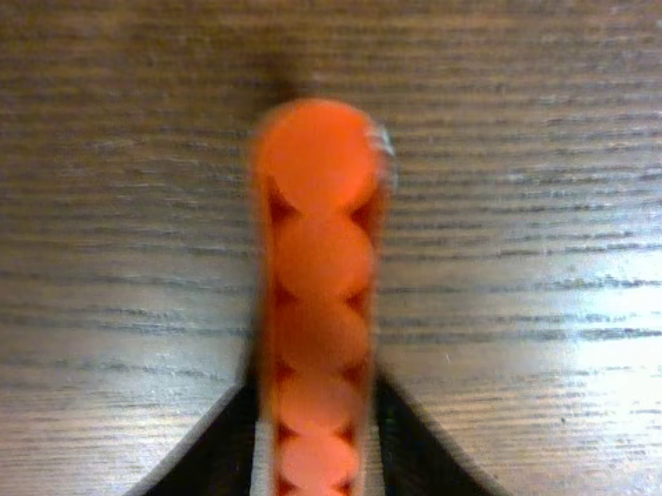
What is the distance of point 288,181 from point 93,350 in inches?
2.23

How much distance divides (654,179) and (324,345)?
62mm

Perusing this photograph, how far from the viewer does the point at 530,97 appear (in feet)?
0.233

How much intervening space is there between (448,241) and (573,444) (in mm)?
59

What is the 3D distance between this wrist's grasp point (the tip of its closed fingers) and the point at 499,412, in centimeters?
3.9

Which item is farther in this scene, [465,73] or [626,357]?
[626,357]

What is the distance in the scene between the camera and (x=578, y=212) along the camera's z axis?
79mm

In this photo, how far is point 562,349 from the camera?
90 millimetres

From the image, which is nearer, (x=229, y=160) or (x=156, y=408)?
(x=229, y=160)

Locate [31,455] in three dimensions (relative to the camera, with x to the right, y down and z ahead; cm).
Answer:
(-7.0, 4.9, 10.2)

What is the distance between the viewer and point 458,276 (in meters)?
0.083

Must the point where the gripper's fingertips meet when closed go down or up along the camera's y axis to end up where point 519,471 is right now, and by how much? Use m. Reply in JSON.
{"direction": "down", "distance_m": 0.018}

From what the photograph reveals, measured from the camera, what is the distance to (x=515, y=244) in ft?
0.266

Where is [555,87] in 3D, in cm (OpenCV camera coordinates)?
(3.5, -2.5, 7.0)

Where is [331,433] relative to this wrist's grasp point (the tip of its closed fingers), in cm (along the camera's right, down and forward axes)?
(0.3, 0.0, -1.3)

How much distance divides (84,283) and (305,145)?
0.168 ft

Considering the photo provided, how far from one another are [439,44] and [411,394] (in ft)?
0.221

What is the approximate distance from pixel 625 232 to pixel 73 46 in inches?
3.81

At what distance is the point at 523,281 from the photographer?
3.31 inches

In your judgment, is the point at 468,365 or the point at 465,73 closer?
the point at 465,73

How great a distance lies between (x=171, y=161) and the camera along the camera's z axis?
0.243 ft

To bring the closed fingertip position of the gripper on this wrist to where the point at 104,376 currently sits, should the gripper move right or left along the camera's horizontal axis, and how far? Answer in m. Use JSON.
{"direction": "left", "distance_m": 0.045}

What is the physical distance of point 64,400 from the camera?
0.312 ft

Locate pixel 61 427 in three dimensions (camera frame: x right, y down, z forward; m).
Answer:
(-0.061, 0.040, 0.098)

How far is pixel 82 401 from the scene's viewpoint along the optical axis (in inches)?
3.75
